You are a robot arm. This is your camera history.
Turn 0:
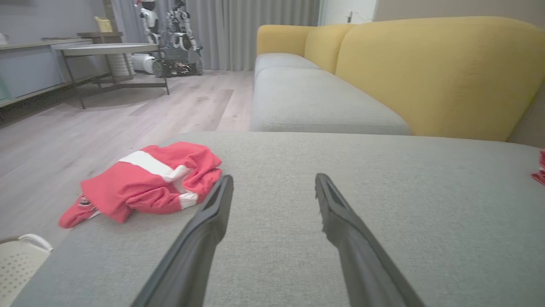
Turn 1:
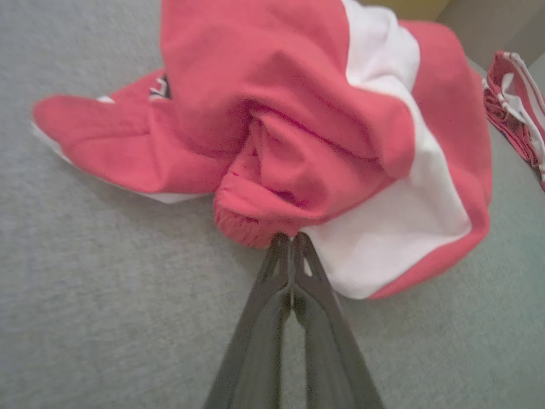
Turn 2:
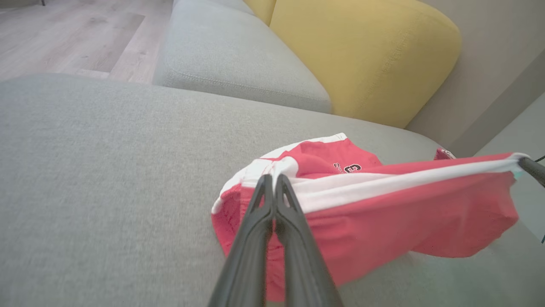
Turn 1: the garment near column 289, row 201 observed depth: 0.10 metres.
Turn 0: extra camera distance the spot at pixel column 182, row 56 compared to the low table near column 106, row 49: 1.44 metres.
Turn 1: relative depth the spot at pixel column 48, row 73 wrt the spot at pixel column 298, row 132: 0.04 metres.
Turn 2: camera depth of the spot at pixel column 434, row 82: 0.68 metres.
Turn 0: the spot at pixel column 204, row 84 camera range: 2.56 metres.
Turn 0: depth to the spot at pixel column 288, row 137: 0.49 metres.
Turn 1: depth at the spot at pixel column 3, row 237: 0.09 metres.
